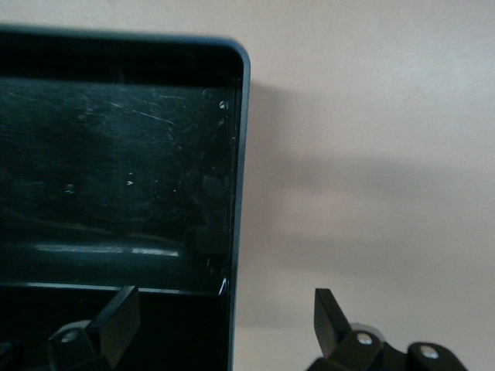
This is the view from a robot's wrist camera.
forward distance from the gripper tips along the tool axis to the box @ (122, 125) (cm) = 11.2
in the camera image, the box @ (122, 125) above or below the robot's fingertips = above
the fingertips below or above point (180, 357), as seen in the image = above
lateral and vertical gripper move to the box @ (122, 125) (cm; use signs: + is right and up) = [-10.0, +10.1]
